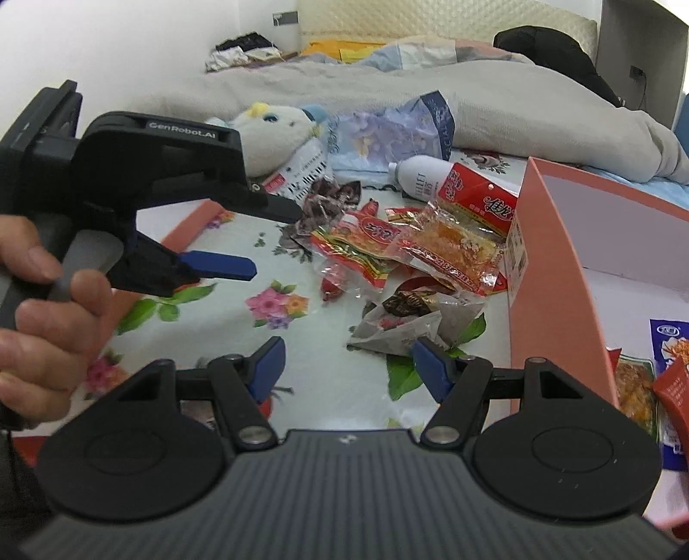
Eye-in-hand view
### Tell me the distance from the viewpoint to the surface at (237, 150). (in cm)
Approx. 14.3cm.

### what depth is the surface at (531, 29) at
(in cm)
Approx. 80.9cm.

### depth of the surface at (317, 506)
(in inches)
Approx. 1.5in.

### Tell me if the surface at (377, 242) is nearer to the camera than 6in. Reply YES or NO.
NO.

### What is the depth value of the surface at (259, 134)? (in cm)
Approx. 39.5cm.

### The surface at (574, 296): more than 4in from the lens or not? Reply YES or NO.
YES.

